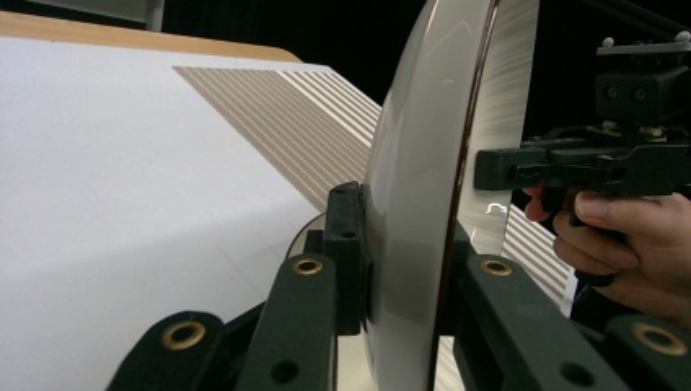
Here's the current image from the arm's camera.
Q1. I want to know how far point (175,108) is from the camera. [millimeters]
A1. 325 mm from the camera.

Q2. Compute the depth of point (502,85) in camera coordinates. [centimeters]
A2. 19.3 cm or so.

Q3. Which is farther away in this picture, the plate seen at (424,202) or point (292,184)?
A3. Probably point (292,184).

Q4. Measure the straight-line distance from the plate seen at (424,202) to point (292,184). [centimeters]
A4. Around 25.4 cm.

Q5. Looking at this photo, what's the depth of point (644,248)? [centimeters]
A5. Looks like 21.9 cm.

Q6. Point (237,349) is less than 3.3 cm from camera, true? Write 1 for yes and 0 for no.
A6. 0

